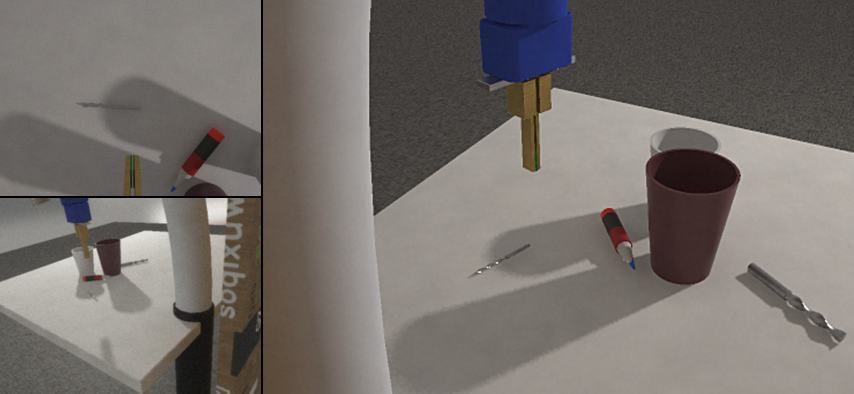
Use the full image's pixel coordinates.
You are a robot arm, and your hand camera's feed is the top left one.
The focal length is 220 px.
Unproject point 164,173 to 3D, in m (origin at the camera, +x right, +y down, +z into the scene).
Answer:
(0.044, 0.097, 0.279)

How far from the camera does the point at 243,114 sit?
0.259 m

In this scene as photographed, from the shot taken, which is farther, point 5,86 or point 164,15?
point 5,86

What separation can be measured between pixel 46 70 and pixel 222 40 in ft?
0.664

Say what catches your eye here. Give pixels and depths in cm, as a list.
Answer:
- marker (199, 156): 25.5 cm

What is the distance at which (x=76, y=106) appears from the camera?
262 mm

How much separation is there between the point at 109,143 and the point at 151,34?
140 mm

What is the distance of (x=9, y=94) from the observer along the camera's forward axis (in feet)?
0.858

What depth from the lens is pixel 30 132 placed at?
0.271 meters

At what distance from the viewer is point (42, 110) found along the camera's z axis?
265 mm

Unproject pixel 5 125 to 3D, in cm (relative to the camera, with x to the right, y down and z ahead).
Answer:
(-15.5, 3.4, 27.0)

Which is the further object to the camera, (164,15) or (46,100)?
(46,100)

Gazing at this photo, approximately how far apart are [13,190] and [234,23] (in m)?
0.343

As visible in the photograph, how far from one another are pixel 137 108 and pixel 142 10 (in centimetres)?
10.9

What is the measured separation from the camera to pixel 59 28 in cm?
24.3

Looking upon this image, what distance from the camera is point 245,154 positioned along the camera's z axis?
10.65 inches

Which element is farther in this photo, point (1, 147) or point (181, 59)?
point (1, 147)

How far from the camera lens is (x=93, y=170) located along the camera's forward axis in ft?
0.921
